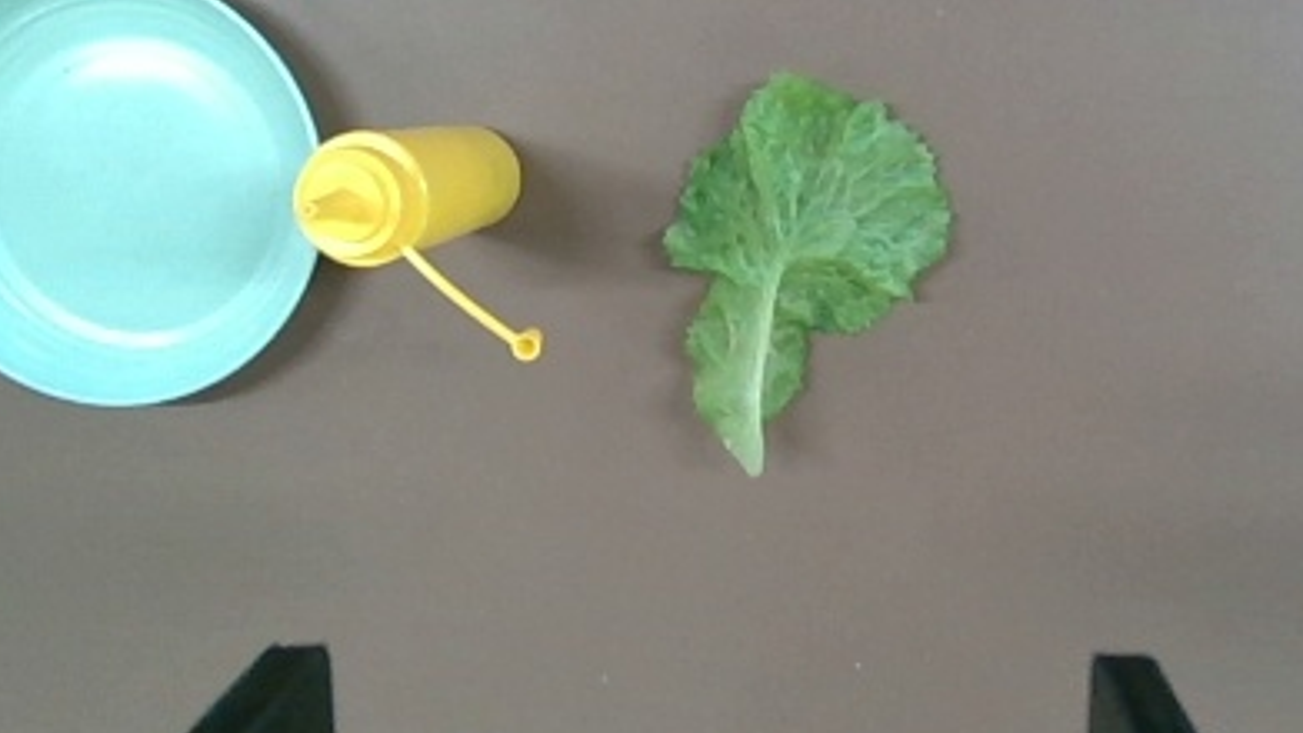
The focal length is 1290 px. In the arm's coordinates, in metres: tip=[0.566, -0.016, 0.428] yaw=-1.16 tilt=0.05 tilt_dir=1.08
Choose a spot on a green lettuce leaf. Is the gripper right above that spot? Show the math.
Green lettuce leaf: at (811, 218)
Spot straight below the gripper: (807, 281)
Gap right in the image ≈ 0.002 m
Gap up in the image ≈ 0.029 m
Image right, in the arm's axes = (cos(yaw), sin(yaw)) = (cos(-1.16), sin(-1.16)) = (0.399, -0.917)
Image up, in the arm's axes = (-sin(yaw), cos(yaw)) = (0.917, 0.399)
Move = gap right * image right + gap up * image up = 0.002 * (0.399, -0.917) + 0.029 * (0.917, 0.399) = (0.027, 0.010) m
Goal = tip + move = (0.566, -0.016) + (0.027, 0.010) = (0.593, -0.006) m
Length of the move = sqrt(0.027^2 + 0.010^2) = 0.029 m
Lined up (within 0.02 m)? 0.029 >= 0.02, so no
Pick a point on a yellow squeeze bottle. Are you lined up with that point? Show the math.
Yellow squeeze bottle: at (381, 194)
Spot straight below the gripper: (807, 281)
Gap right in the image ≈ -0.141 m
Gap up in the image ≈ 0.048 m
Image right, in the arm's axes = (cos(yaw), sin(yaw)) = (cos(-1.16), sin(-1.16)) = (0.399, -0.917)
Image up, in the arm's axes = (-sin(yaw), cos(yaw)) = (0.917, 0.399)
Move = gap right * image right + gap up * image up = -0.141 * (0.399, -0.917) + 0.048 * (0.917, 0.399) = (-0.012, 0.148) m
Goal = tip + move = (0.566, -0.016) + (-0.012, 0.148) = (0.554, 0.132) m
Length of the move = sqrt((-0.012)^2 + 0.148^2) = 0.148 m
Lined up (within 0.02 m)? 0.148 >= 0.02, so no
